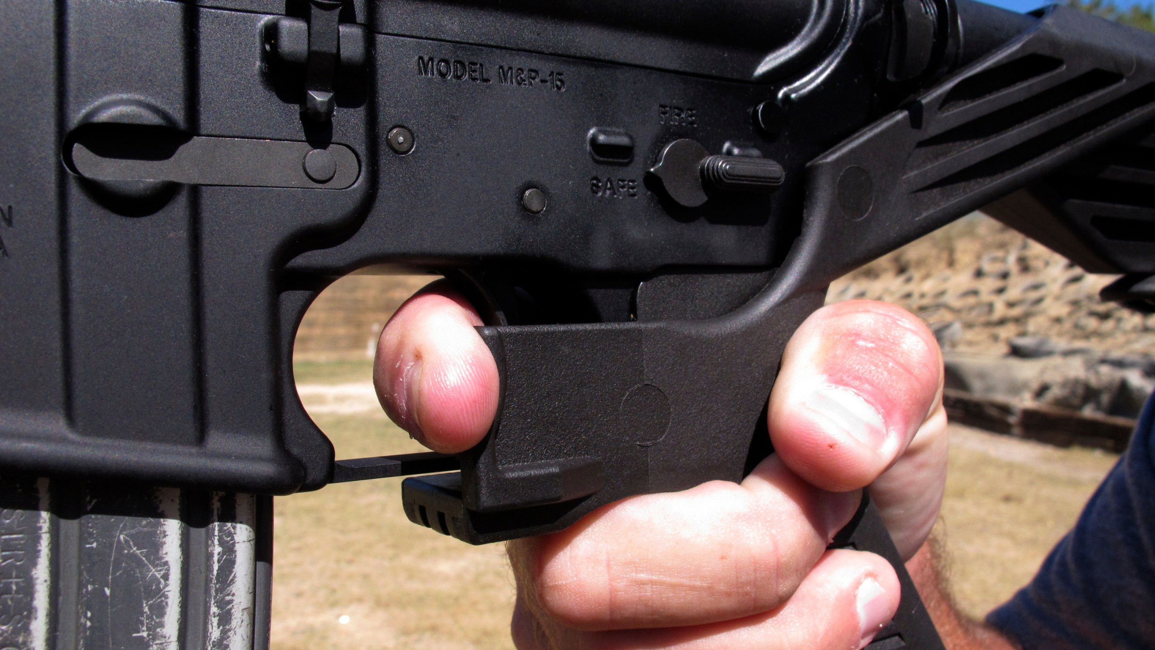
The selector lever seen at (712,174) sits 17 centimetres from the camera.
